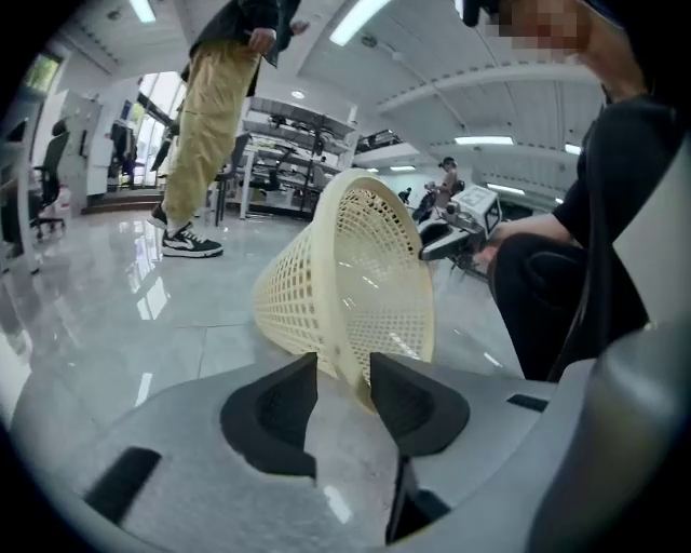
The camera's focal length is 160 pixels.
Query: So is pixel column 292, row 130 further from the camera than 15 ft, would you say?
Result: no
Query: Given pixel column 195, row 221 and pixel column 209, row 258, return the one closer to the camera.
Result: pixel column 209, row 258
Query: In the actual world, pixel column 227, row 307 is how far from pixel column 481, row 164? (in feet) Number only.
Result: 20.3
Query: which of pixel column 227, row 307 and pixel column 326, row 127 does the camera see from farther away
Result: pixel column 326, row 127
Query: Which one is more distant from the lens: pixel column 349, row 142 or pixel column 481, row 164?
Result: pixel column 481, row 164
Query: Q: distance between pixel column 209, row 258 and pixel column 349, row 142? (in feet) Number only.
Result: 11.3
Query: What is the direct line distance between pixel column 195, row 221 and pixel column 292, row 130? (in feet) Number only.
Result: 6.6
